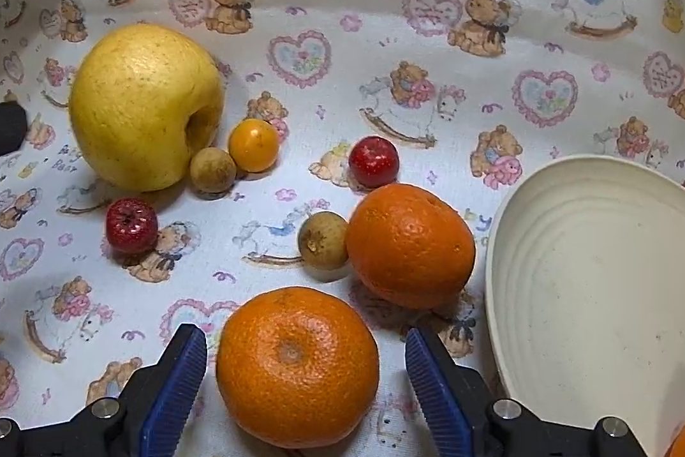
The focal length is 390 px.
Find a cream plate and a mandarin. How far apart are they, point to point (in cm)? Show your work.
Cream plate: pixel (594, 284), depth ≈ 14.2 cm
Mandarin: pixel (298, 367), depth ≈ 10.0 cm
Difference in the image plane ≈ 13.4 cm
Depth difference = 14.2 - 10.0 = 4.2 cm
Total distance = √(difference in the image plane² + depth difference²) = √(13.4² + 4.2²) = 14.0 cm
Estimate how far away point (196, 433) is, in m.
0.12
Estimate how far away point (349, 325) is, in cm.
10.9
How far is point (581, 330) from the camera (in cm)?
12.9
